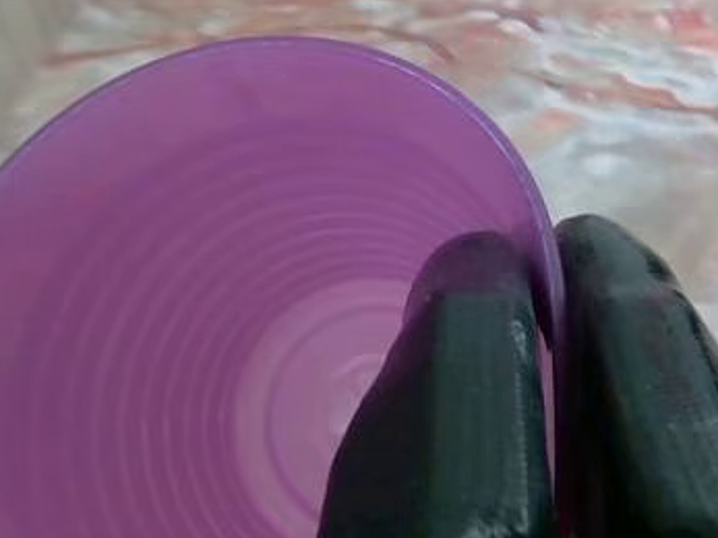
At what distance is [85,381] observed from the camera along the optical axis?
0.449 ft

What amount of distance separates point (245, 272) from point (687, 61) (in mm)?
489

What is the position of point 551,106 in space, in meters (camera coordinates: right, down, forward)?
(0.122, -0.103, 0.519)

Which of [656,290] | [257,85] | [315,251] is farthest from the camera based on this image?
[315,251]

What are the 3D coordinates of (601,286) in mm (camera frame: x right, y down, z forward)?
(22, 2, 75)

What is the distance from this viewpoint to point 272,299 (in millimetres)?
153

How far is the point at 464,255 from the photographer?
8.2 centimetres

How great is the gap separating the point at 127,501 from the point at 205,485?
14 millimetres

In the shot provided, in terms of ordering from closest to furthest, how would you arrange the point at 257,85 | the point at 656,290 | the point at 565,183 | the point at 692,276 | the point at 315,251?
the point at 656,290 < the point at 257,85 < the point at 315,251 < the point at 692,276 < the point at 565,183

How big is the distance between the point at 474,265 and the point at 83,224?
7.5 centimetres

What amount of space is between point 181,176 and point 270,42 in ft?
0.101

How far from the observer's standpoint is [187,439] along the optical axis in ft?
0.481

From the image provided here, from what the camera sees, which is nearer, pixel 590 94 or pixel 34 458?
pixel 34 458

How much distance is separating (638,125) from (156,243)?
409mm

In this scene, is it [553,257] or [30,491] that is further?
[30,491]

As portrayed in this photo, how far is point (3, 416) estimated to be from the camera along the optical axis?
125 millimetres

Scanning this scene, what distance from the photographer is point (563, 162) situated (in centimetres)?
46.5

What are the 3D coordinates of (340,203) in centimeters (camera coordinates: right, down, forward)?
(-0.3, -1.1, 13.9)

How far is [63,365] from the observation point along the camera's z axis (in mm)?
134

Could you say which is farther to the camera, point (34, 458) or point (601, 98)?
point (601, 98)

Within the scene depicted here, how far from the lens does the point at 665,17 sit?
0.609 meters

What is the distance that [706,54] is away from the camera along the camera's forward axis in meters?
0.550

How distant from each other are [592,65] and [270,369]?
1.533ft
